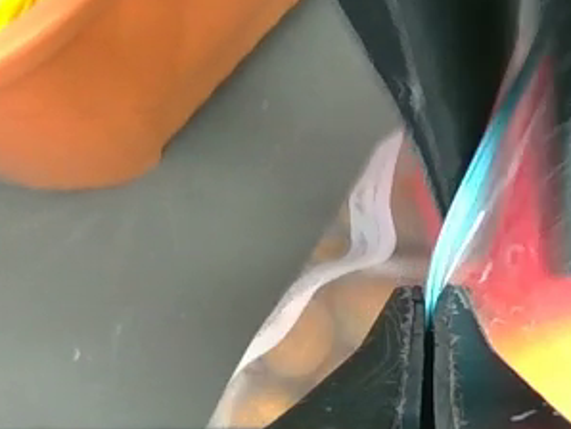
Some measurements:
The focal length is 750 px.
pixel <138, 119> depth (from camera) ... 32.6cm
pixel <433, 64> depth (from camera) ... 12.3cm
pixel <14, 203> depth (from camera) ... 39.2cm
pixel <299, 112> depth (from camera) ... 38.9cm
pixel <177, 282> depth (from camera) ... 37.3cm
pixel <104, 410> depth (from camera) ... 36.1cm
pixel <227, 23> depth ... 32.6cm
